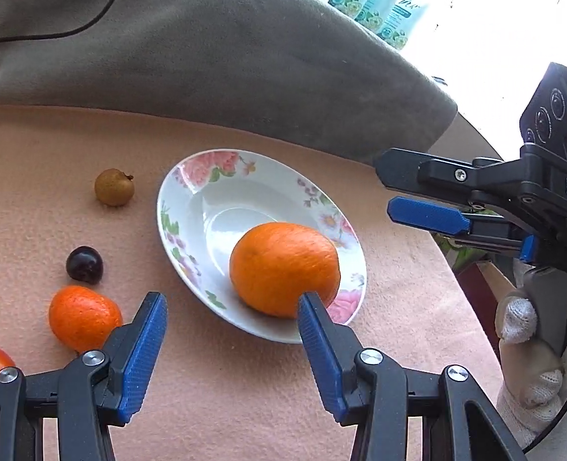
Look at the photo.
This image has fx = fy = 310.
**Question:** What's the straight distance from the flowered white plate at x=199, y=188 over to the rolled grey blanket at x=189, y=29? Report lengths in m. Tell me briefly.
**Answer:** I'd say 0.14 meters.

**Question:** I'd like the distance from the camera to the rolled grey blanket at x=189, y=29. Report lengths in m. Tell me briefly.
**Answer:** 0.21 meters or so.

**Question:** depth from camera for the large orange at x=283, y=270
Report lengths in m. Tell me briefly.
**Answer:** About 0.16 meters.

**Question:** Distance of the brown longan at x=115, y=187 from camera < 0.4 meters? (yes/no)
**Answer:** yes

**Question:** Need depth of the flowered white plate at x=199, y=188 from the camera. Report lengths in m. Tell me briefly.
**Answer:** 0.23 meters from the camera.

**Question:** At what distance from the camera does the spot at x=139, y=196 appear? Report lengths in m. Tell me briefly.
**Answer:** Roughly 0.22 meters.

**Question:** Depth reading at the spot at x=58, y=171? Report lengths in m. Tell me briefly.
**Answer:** It's 0.19 meters away.

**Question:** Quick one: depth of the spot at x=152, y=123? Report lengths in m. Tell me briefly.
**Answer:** Somewhere near 0.27 meters.

